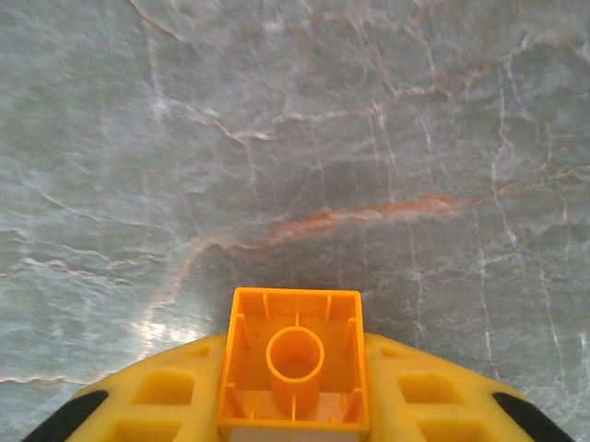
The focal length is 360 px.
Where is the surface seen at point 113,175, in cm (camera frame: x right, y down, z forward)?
(-5.4, -1.3, 10.5)

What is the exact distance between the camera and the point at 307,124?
0.334ft

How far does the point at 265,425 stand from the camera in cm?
7.1

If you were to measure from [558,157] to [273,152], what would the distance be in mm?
79

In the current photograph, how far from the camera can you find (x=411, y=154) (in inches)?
3.97

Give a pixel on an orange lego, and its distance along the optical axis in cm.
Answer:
[295,364], 9.0 cm

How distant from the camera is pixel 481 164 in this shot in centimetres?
10.0

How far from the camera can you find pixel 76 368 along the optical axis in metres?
0.110

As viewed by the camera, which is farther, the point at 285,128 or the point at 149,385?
the point at 285,128

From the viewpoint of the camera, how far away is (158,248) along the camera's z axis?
106 millimetres

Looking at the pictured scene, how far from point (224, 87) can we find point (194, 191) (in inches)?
1.22

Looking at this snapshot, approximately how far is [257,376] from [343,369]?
0.070 feet

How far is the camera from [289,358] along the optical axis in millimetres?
89

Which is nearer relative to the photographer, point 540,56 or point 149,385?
point 149,385

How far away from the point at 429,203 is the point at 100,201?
0.096 meters

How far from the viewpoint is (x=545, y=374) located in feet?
0.337

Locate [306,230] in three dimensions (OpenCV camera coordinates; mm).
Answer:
(2, 4, 104)
